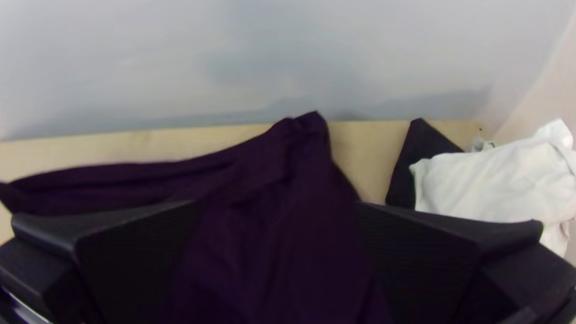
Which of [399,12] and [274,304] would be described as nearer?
[274,304]

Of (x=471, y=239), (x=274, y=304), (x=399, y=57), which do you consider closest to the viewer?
(x=471, y=239)

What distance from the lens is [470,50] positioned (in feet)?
1.082

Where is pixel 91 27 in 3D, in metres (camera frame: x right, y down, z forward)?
(-0.269, -0.178, 0.229)

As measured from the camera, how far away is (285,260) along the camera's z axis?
25.8cm

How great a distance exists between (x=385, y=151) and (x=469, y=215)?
0.165 meters

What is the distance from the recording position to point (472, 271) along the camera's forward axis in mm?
43

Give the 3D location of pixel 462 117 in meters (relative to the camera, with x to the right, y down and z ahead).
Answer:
(0.423, -0.099, 0.498)

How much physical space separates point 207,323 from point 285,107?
340mm

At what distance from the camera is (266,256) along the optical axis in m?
0.263

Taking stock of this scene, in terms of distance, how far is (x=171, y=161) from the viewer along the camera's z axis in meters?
0.330

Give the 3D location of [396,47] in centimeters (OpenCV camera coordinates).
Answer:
(16.5, -17.0, 32.9)

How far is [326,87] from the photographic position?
390mm

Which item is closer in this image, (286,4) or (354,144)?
(286,4)

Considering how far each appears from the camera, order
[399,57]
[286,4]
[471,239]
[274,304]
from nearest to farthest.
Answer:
[471,239] < [274,304] < [286,4] < [399,57]

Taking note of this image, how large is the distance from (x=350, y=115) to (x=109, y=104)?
1.438 feet

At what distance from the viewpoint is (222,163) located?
31.2cm

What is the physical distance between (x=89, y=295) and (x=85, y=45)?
1.240 ft

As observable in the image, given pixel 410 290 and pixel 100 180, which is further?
pixel 100 180

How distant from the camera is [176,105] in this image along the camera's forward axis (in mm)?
381

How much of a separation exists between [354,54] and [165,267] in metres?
0.355

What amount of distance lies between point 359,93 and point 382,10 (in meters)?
0.156

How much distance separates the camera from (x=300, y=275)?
247 millimetres
